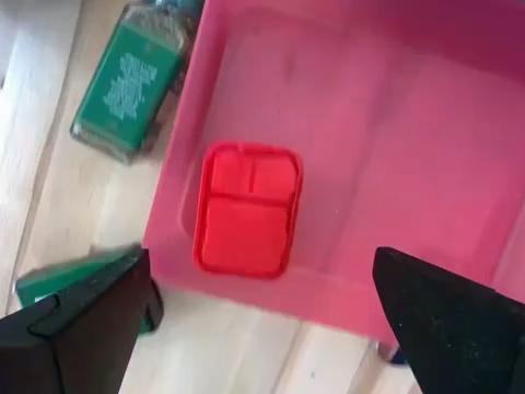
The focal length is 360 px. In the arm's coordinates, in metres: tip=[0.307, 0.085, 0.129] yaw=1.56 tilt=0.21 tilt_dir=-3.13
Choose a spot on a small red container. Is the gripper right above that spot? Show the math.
Small red container: at (247, 208)
Going straight down, the gripper lands at: (253, 224)
Offset right in the image ≈ -0.002 m
Offset up in the image ≈ 0.008 m
Image right, in the arm's axes = (cos(yaw), sin(yaw)) = (cos(1.56), sin(1.56)) = (0.011, 1.000)
Image up, in the arm's axes = (-sin(yaw), cos(yaw)) = (-1.000, 0.011)
Move = offset right × image right + offset up × image up = -0.002 × (0.011, 1.000) + 0.008 × (-1.000, 0.011) = (-0.008, -0.002) m
Goal = tip + move = (0.307, 0.085) + (-0.008, -0.002) = (0.299, 0.083) m
Length of the move = √((-0.008)² + (-0.002)²) = 0.008 m
Lined up (within 0.02 m)? 0.008 < 0.02, so yes
